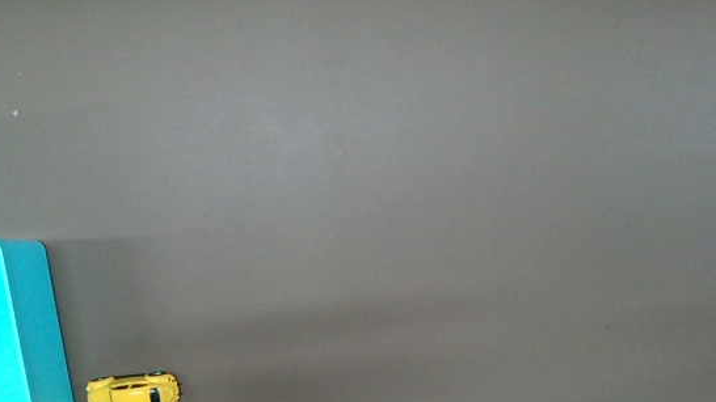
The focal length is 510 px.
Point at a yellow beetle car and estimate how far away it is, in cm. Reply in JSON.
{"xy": [154, 393], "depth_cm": 57.6}
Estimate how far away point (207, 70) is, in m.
0.558
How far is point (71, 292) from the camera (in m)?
0.591
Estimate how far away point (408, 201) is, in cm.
57.7
